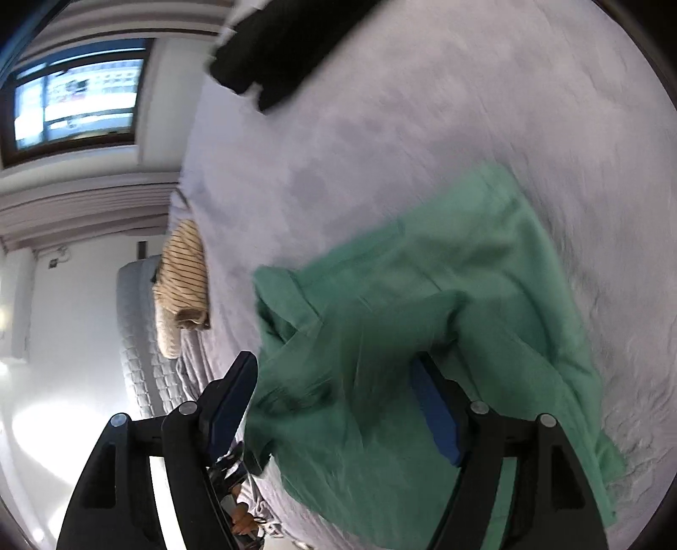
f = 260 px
- the point at [391, 209] depth (from camera) (metres): 0.173
- the point at [408, 200] observed depth (metres): 0.162
- depth separation the point at [443, 386] to the point at [323, 254] (metres): 0.156
